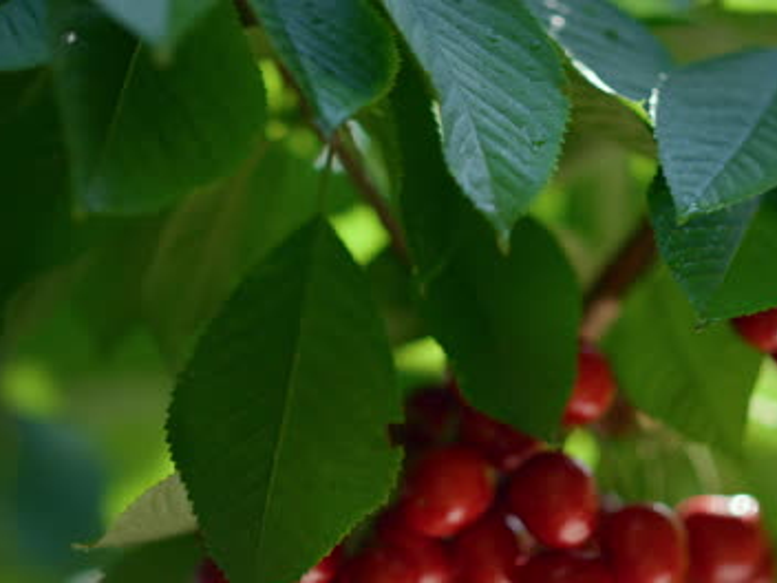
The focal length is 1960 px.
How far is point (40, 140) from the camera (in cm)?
43.0
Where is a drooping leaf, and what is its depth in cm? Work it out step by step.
Position in the image: (486, 288)
Endpoints: (398, 85), (552, 429)
Apparent size = sqrt((552 - 398)^2 + (429 - 85)^2) = 377 px
True size ≈ 8.3 cm
Depth = focal length * true size / apparent size = 1960 * 8.3 / 377 = 43.2 cm
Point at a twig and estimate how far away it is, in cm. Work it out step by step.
Position in the image: (616, 283)
Endpoints: (583, 338), (650, 224)
Apparent size = sqrt((650 - 583)^2 + (338 - 224)^2) = 132 px
True size ≈ 3.7 cm
Depth = focal length * true size / apparent size = 1960 * 3.7 / 132 = 54.9 cm
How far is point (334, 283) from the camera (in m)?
0.41
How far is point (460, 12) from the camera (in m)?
0.37
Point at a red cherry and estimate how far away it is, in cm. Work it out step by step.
Position in the image: (555, 500)
Endpoints: (526, 462), (583, 542)
Apparent size = sqrt((583 - 526)^2 + (542 - 462)^2) = 98 px
True size ≈ 2.3 cm
Depth = focal length * true size / apparent size = 1960 * 2.3 / 98 = 46.0 cm
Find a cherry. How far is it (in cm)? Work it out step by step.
Position in the image: (446, 491)
Endpoints: (407, 524), (482, 458)
Apparent size = sqrt((482 - 407)^2 + (524 - 458)^2) = 100 px
True size ≈ 2.4 cm
Depth = focal length * true size / apparent size = 1960 * 2.4 / 100 = 47.0 cm
